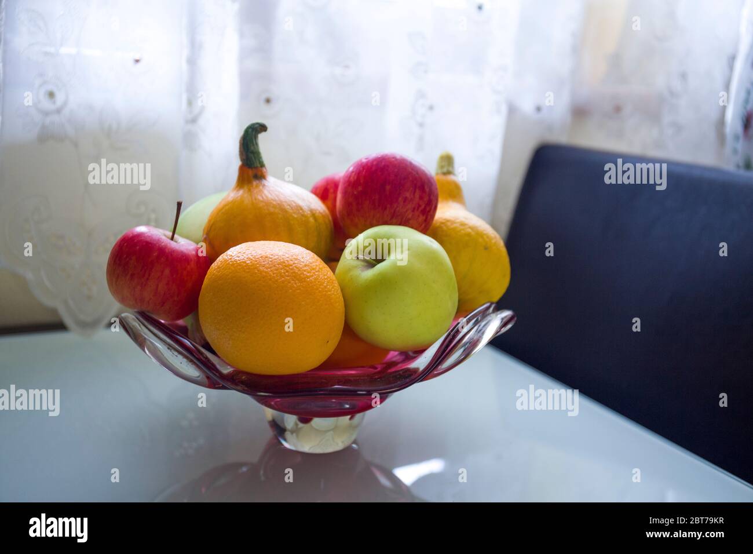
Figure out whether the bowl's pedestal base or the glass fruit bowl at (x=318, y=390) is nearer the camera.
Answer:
the glass fruit bowl
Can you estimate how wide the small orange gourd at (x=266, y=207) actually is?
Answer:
about 9.8 centimetres
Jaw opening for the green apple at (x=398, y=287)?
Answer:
about 7.7 centimetres
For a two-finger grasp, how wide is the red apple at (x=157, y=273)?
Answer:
about 6.4 centimetres
